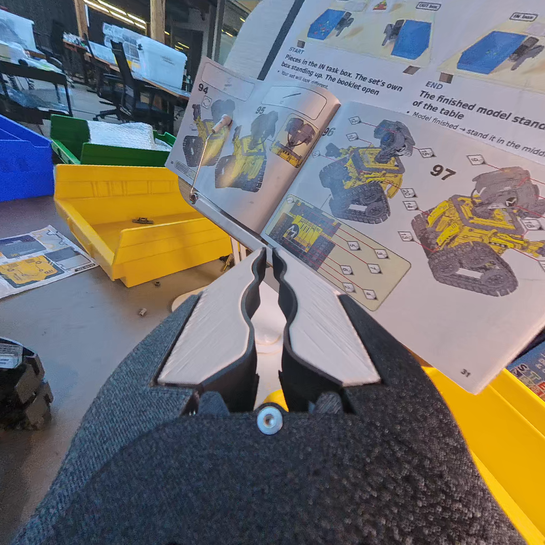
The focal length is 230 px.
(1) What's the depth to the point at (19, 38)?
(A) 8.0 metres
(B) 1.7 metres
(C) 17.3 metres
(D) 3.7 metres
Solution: (B)
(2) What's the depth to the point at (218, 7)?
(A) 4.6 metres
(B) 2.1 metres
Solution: (A)
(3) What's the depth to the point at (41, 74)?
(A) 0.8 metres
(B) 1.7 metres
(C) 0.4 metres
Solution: (B)
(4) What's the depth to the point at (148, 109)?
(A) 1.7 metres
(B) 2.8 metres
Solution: (B)
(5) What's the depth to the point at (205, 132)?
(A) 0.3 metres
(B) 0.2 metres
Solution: (A)
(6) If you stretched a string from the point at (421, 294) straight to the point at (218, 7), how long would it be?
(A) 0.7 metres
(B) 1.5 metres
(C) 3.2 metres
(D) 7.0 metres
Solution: (D)
